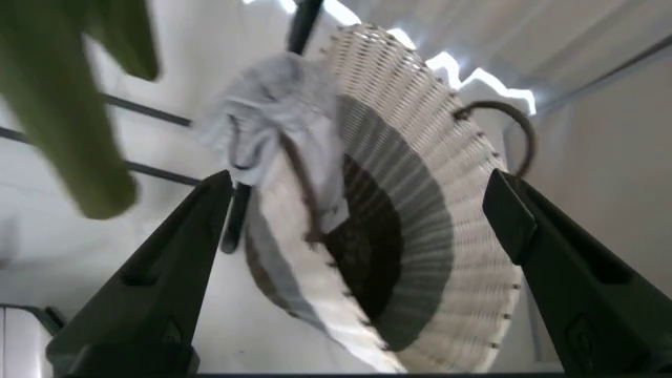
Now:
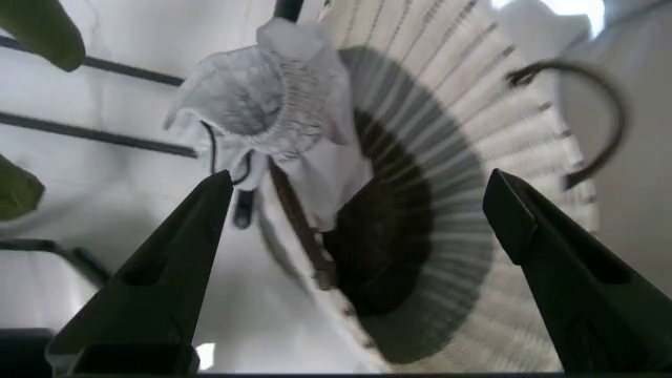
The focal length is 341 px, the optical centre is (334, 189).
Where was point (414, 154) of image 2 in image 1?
[385, 189]
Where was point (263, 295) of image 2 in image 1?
[243, 319]
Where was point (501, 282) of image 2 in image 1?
[459, 284]
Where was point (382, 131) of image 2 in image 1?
[359, 170]
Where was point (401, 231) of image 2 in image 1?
[375, 263]
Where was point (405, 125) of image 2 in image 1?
[378, 163]
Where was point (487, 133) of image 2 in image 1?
[443, 161]
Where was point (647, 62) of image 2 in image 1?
[570, 134]
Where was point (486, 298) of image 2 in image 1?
[447, 300]
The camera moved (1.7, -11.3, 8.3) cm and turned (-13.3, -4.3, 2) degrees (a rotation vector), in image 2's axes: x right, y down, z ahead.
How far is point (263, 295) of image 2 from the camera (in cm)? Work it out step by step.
In image 1: (243, 319)
Lens distortion: small
Corrected for the turn = (243, 319) rotated by (13.3, 4.3, -2) degrees = (277, 235)
Disparity in y = 235 - 295 = -60 px
Pixels from centre = 235 - 189 = 46 px
Depth = (focal length * move down - pixels from centre * move ahead) / disparity = (341 * (-11.3) - 46 * 8.3) / (-60) = (-3853.3 - 381.8) / (-60) = -4235.1 / (-60) = 70.6 cm
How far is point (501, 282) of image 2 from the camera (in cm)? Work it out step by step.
In image 1: (459, 284)
Lens distortion: small
Corrected for the turn = (459, 284) rotated by (13.3, 4.3, -2) degrees = (486, 199)
Disparity in y = 199 - 282 = -83 px
Pixels from centre = 199 - 189 = 10 px
Depth = (focal length * move down - pixels from centre * move ahead) / disparity = (341 * (-11.3) - 10 * 8.3) / (-83) = (-3853.3 - 83) / (-83) = -3936.3 / (-83) = 47.4 cm
